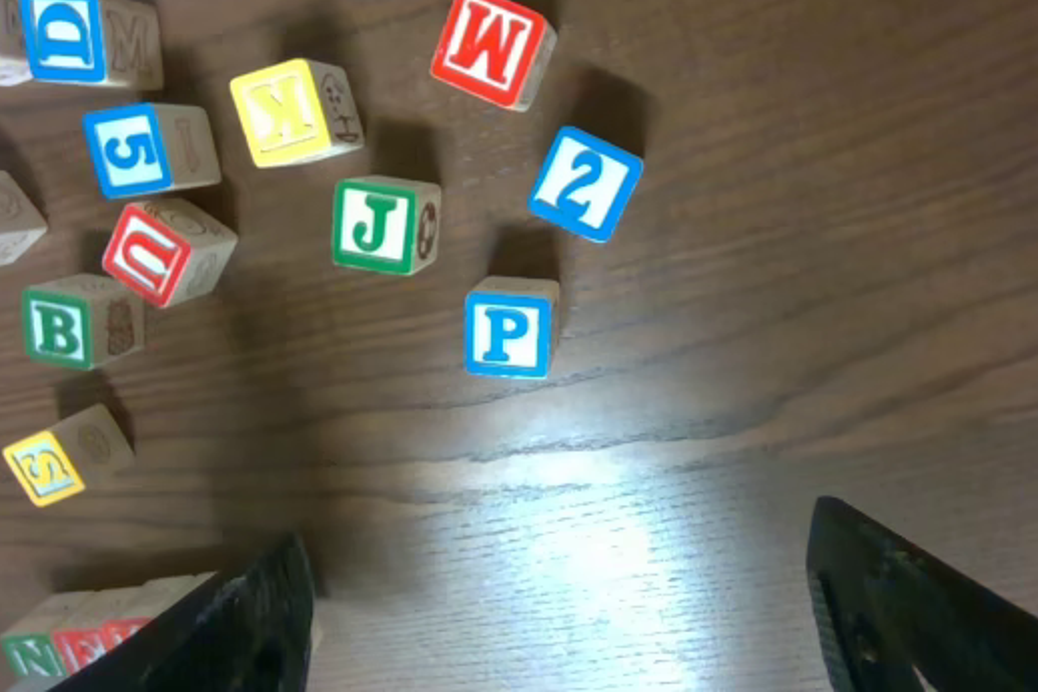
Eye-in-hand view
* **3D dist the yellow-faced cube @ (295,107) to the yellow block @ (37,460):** 7.8 in.
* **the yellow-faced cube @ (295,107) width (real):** 1.6 in.
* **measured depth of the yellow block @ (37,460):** 10.9 in.
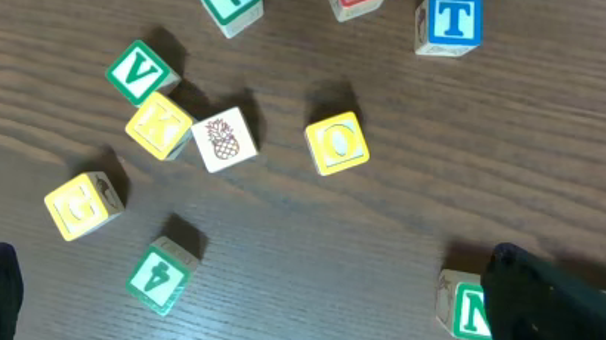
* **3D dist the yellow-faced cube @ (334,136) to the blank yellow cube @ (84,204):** 5.9 in.
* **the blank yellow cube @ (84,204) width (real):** 1.5 in.
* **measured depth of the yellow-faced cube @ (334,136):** 10.8 in.
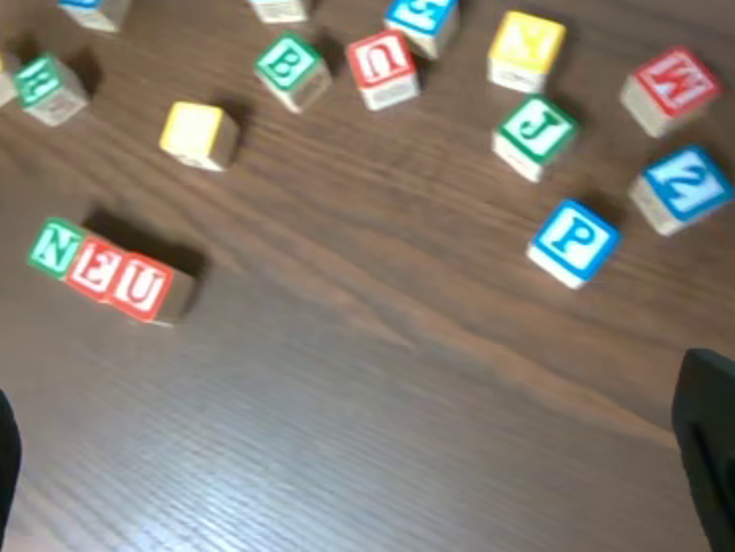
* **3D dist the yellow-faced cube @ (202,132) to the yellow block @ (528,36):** 7.4 in.
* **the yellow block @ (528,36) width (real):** 1.3 in.
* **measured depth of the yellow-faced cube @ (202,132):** 14.6 in.
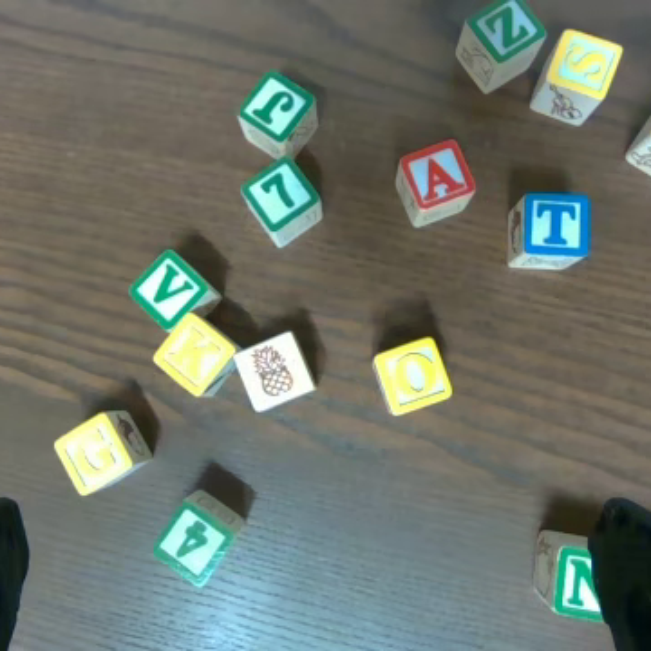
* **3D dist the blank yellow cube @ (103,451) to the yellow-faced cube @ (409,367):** 5.9 in.
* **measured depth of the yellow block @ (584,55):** 11.3 in.
